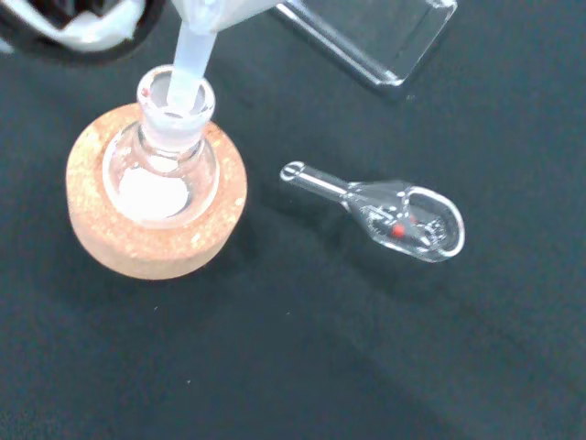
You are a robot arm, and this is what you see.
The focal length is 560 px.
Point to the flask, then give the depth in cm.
(161, 165), 22.9 cm

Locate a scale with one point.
I can't tell, because I don't see any scale.

